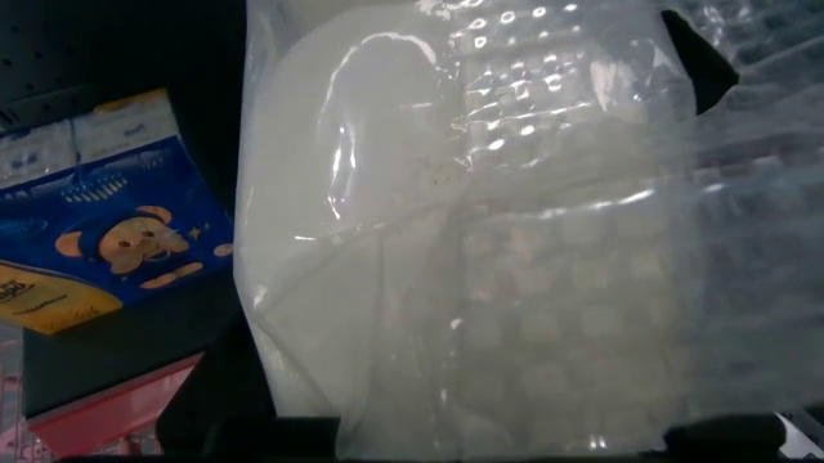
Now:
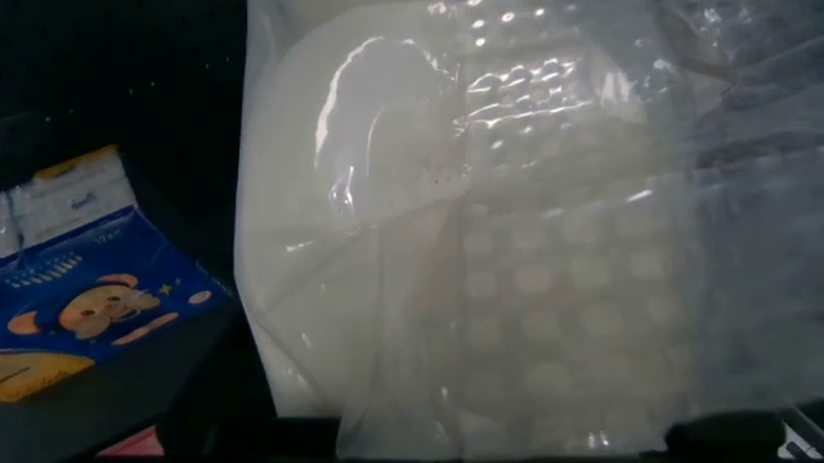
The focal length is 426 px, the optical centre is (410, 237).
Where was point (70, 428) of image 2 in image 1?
[94, 363]
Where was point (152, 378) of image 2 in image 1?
[173, 324]
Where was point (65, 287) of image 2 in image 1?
[109, 210]
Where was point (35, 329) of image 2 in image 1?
[78, 253]
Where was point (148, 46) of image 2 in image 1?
[198, 32]
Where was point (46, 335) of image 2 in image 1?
[86, 261]
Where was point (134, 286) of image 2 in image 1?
[168, 223]
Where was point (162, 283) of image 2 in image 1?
[193, 225]
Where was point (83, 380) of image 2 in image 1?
[110, 321]
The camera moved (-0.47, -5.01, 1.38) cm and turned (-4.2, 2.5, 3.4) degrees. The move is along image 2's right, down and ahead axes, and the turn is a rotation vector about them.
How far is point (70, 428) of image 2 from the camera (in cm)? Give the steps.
Same point in image 1: (94, 363)
Lens distortion: small
Corrected for the turn = (94, 363) rotated by (4.2, -2.5, -3.4) degrees = (79, 352)
Disparity in y = 352 - 428 = -76 px
Pixels from centre = 352 - 237 = 115 px
Depth = (focal length * move down - pixels from centre * move ahead) / disparity = (426 * (-5.01) - 115 * 1.38) / (-76) = (-2134.26 - 158.7) / (-76) = -2292.96 / (-76) = 30.2 cm
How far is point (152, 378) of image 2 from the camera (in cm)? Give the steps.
Same point in image 1: (173, 324)
Lens distortion: small
Corrected for the turn = (173, 324) rotated by (4.2, -2.5, -3.4) degrees = (156, 308)
Disparity in y = 308 - 378 = -70 px
Pixels from centre = 308 - 237 = 71 px
Depth = (focal length * move down - pixels from centre * move ahead) / disparity = (426 * (-5.01) - 71 * 1.38) / (-70) = (-2134.26 - 97.98) / (-70) = -2232.24 / (-70) = 31.9 cm
